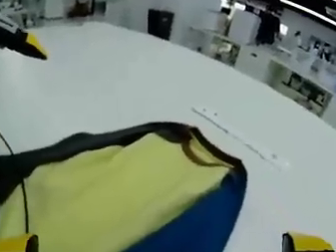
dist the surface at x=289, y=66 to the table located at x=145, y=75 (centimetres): 198.3
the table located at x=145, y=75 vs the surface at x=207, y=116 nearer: surface at x=207, y=116
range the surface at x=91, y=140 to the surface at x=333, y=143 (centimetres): 82.7
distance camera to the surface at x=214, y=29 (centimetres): 249.3
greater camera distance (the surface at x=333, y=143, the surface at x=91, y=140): surface at x=333, y=143
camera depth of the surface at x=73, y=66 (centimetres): 72.1
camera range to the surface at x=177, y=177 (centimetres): 35.4
